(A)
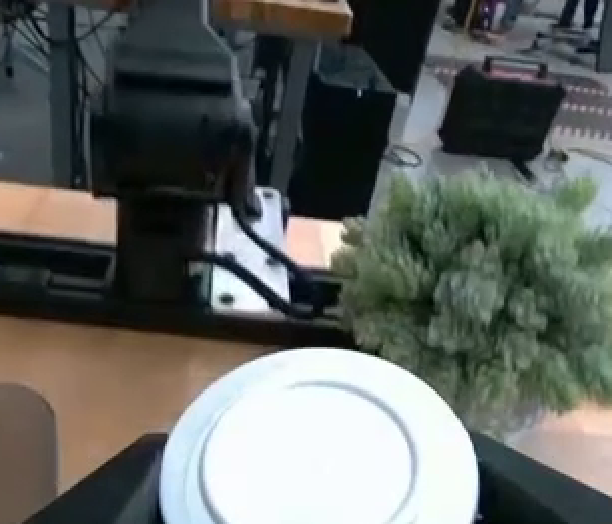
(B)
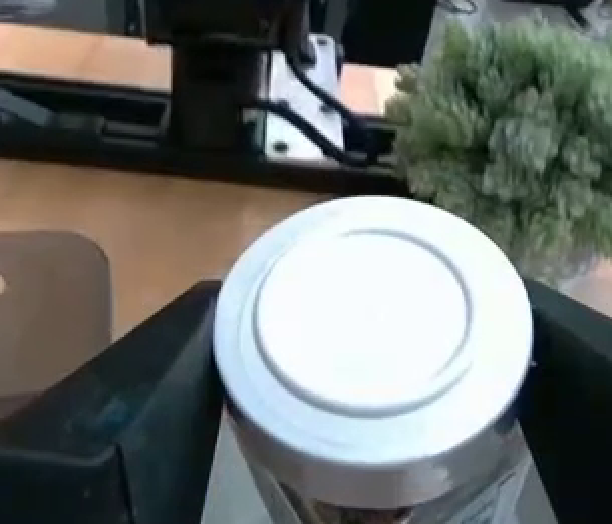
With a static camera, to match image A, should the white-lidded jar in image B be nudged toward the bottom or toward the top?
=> toward the bottom
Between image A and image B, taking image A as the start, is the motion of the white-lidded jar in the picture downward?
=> no
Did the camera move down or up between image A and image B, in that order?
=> down
